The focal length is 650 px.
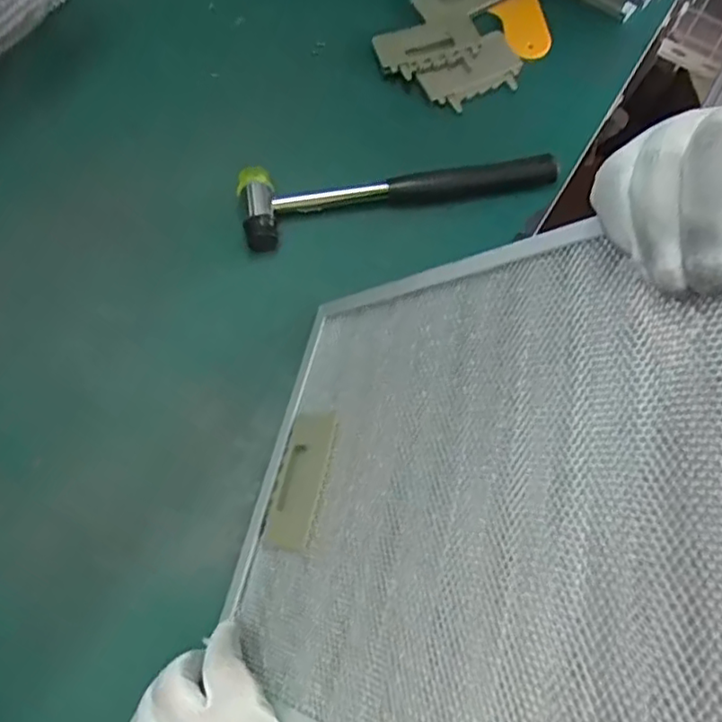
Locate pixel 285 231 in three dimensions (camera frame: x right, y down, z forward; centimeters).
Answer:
(-5.7, -9.8, 49.3)

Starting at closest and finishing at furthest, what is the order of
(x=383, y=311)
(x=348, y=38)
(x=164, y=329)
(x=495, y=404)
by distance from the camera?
1. (x=495, y=404)
2. (x=383, y=311)
3. (x=164, y=329)
4. (x=348, y=38)

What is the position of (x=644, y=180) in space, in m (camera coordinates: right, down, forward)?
(0.107, -0.068, 0.247)

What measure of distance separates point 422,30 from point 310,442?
35.7 centimetres

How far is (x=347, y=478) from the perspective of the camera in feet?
1.25

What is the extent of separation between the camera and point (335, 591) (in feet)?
1.15

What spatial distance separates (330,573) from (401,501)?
62mm

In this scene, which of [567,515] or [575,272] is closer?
[567,515]

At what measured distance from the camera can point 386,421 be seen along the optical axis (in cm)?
37.6

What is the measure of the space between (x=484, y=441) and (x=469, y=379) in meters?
0.04

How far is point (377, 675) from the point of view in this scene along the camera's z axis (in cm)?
30.6

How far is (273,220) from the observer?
0.48 metres

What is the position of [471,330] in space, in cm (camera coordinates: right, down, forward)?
(5.8, -1.6, 34.5)

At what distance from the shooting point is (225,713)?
0.33 metres

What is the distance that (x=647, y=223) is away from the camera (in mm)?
247

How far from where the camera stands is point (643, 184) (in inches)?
9.75

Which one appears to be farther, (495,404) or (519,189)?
(519,189)

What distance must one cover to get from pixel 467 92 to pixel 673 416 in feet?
1.21

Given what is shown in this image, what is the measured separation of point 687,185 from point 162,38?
50.5 cm

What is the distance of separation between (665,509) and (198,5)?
55.7 centimetres

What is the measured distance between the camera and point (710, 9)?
0.83m

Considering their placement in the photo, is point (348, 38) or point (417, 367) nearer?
point (417, 367)

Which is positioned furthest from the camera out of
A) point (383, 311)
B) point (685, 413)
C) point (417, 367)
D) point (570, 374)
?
point (383, 311)
